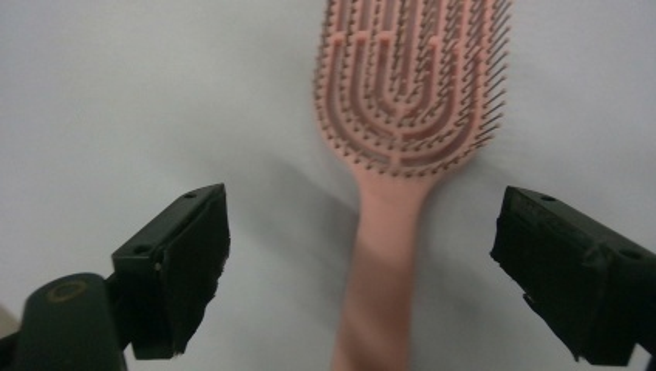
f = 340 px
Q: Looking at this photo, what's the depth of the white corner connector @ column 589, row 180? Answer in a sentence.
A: I can't find the white corner connector in this picture.
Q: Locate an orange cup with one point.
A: I'd need a view that shows the orange cup, and this one doesn't.
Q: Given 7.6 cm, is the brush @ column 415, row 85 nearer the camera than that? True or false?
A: false
